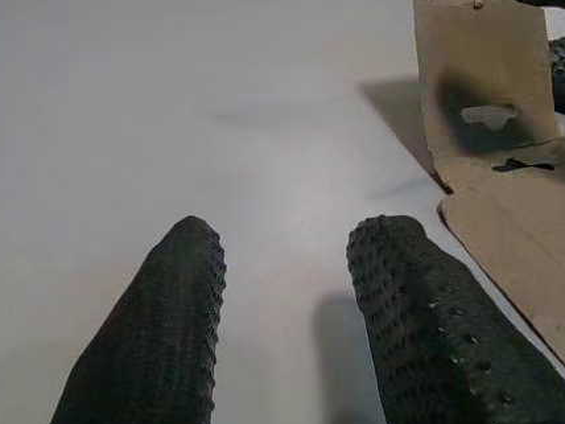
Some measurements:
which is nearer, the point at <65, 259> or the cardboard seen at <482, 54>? The point at <65, 259>.
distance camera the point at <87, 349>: 6.7 cm.
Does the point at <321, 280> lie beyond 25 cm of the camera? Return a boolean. False
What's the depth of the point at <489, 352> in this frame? 6.4 cm.
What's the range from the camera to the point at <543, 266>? 15.0 cm.
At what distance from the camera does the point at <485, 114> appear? 19.6 cm.
